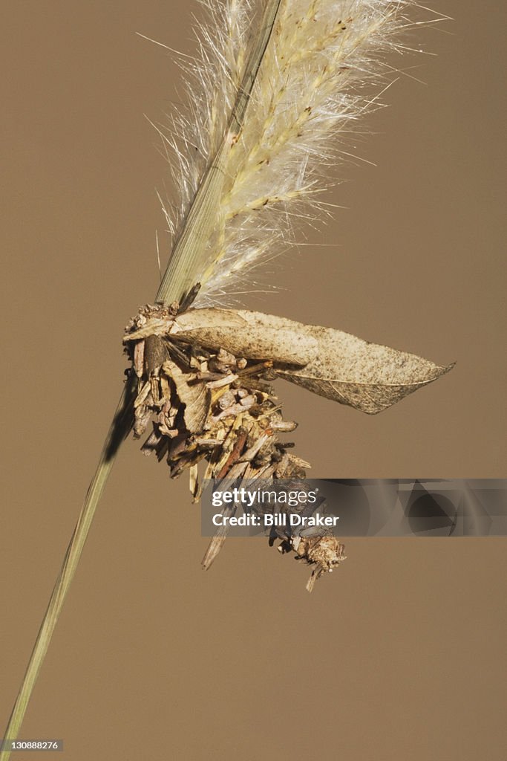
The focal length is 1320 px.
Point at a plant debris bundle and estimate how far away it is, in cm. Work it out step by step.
Position in the image: (243, 401)
Opposite edges: (137, 387), (445, 371)
Span in pixels = √((445 - 137)² + (387 - 371)²) = 308 px
Actual span ≈ 3.6 cm
Distance = focal length × actual span / span in pixels = 1320 × 3.6 / 308 = 15.4 cm
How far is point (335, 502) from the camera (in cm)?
16.4
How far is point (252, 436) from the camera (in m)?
0.153
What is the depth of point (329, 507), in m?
0.162
